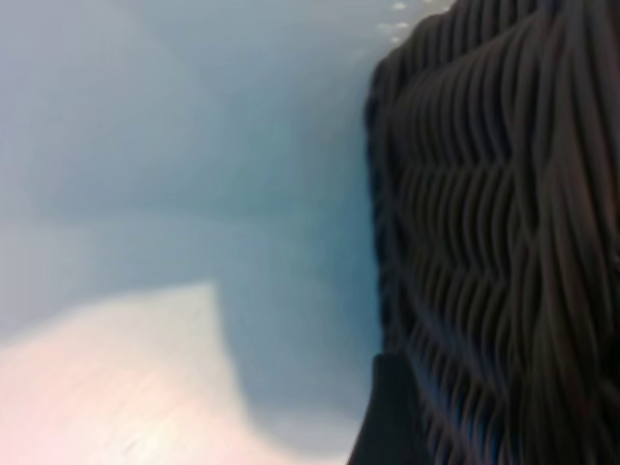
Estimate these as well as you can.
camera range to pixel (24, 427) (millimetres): 81
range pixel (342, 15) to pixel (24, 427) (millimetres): 90
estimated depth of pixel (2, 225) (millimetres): 74
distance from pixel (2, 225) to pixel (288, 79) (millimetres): 52
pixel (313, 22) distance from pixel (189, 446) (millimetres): 83
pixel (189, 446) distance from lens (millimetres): 96
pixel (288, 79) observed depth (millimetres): 93
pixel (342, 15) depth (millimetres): 95
